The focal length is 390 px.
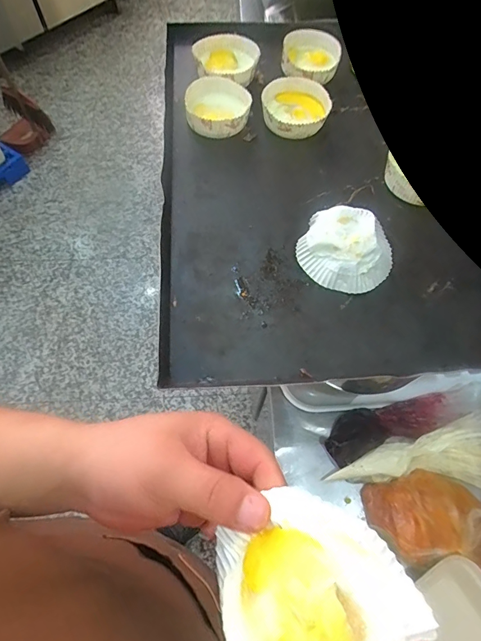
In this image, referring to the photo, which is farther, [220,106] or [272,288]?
[220,106]

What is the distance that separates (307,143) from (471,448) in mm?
509

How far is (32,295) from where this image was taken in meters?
1.64

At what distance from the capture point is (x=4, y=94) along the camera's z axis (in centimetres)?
208.9

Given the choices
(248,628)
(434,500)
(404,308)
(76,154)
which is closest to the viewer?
(248,628)

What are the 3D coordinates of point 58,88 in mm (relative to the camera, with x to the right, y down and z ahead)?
(-1028, -1306, 2223)

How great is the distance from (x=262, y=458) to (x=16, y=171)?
2.12 meters

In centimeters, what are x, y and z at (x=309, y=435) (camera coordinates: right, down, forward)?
(11.3, 18.9, 64.5)

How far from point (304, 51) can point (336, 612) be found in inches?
28.68

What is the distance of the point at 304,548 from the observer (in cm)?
20.0

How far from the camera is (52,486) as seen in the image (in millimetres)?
251

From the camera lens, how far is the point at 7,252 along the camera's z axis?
5.620ft

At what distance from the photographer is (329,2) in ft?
3.44

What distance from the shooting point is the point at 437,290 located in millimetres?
457

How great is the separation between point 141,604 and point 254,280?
0.32 metres

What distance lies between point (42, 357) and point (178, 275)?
4.145ft

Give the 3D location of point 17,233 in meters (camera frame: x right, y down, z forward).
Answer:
(-0.987, -0.385, 1.748)

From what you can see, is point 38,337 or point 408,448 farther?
point 38,337

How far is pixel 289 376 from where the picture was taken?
41.2 centimetres

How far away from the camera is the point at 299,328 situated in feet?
1.42

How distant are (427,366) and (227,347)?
210mm

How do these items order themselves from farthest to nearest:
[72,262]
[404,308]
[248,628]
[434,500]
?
[72,262], [434,500], [404,308], [248,628]

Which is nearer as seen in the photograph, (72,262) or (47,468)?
(47,468)
